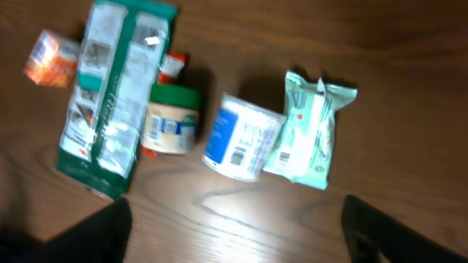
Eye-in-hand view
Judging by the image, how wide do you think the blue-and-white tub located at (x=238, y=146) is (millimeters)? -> 70 millimeters
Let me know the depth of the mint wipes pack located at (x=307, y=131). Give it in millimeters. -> 276 millimeters
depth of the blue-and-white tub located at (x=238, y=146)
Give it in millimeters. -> 252 millimeters
